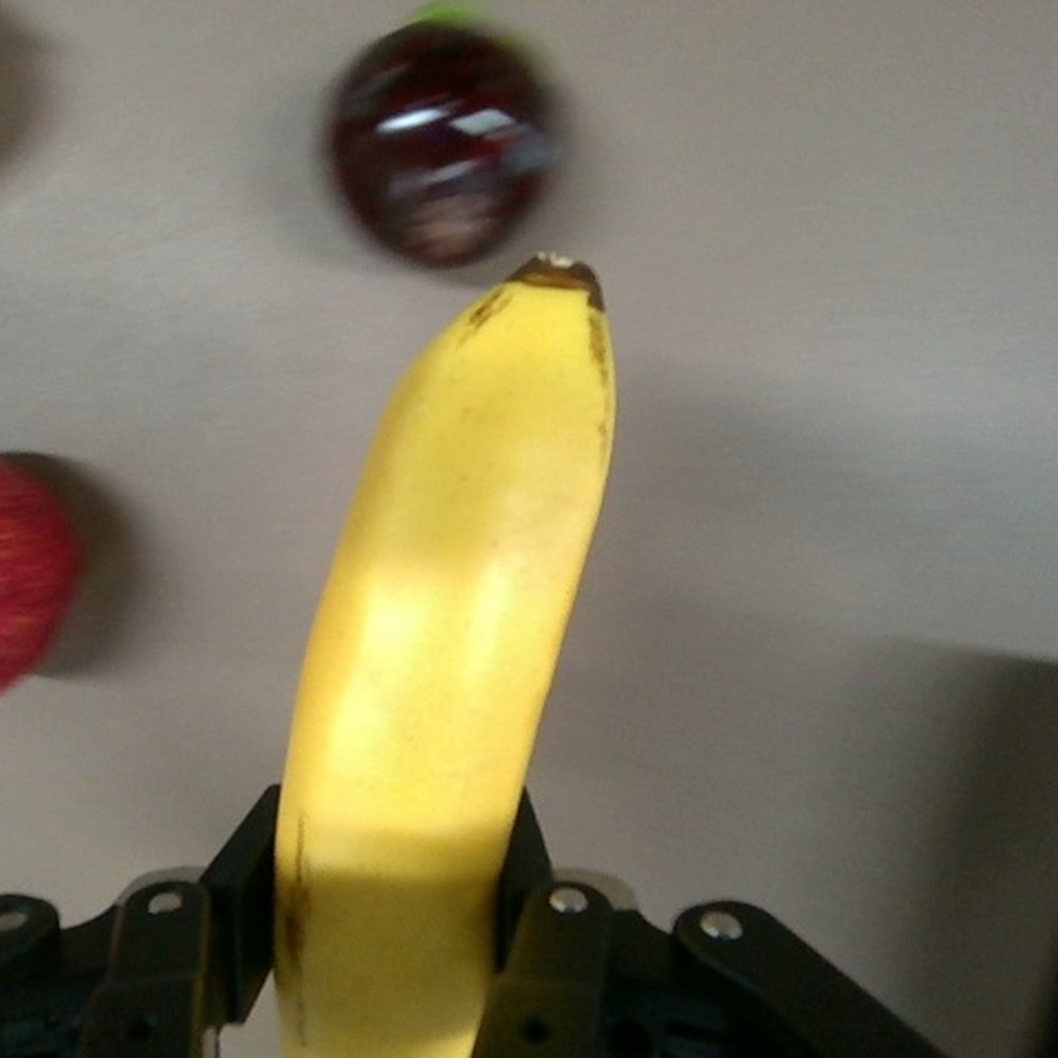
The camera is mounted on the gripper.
Imagine walking toward the camera from a point far beyond both objects along its line of sight. Which would you reach first, the dark round fruit @ [444, 142] or the banana? the dark round fruit
Considering only the banana and the dark round fruit @ [444, 142], is the dark round fruit @ [444, 142] in the background or the foreground? the background
